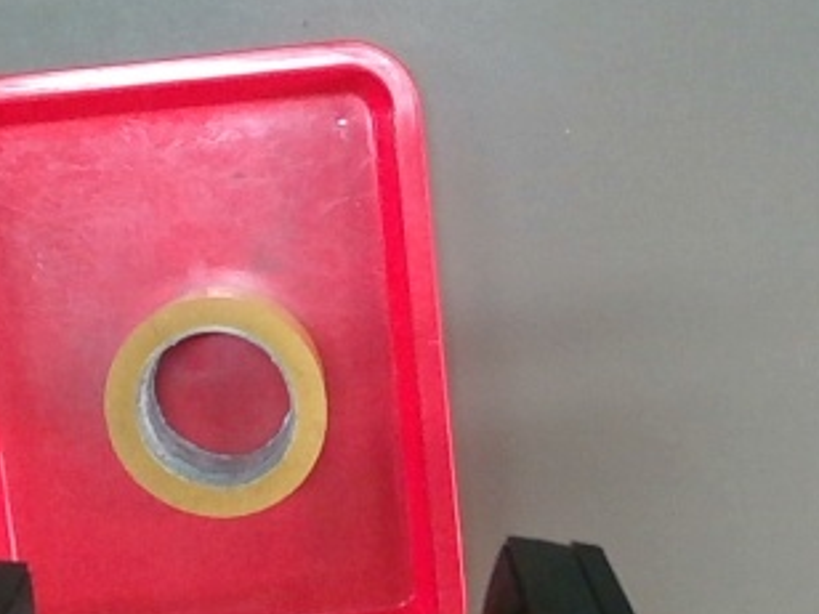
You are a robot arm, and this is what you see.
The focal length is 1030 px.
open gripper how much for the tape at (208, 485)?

roughly 11.2 cm

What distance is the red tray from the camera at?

Estimated at 55.0 cm.

